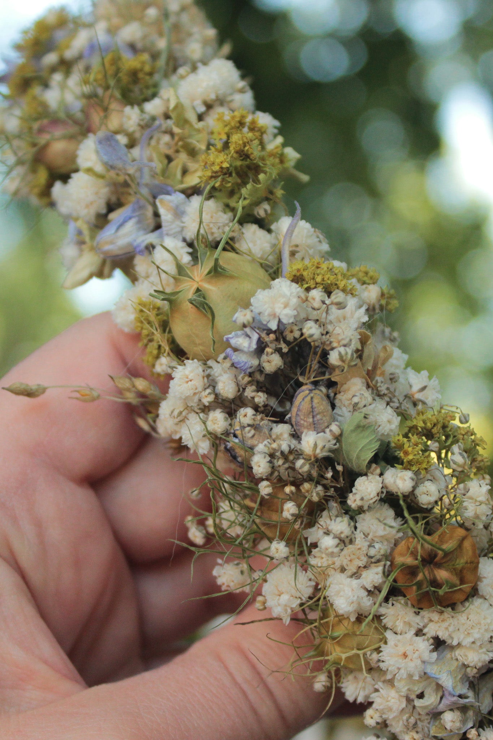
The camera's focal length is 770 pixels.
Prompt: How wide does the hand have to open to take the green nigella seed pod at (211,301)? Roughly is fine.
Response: 21 millimetres

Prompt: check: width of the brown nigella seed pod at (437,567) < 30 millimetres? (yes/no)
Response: Yes

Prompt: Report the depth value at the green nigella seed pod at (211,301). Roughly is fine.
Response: 147 millimetres

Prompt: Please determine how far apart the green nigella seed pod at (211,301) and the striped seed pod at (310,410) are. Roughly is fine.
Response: 29 millimetres

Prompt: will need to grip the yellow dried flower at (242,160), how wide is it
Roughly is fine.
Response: 19 millimetres

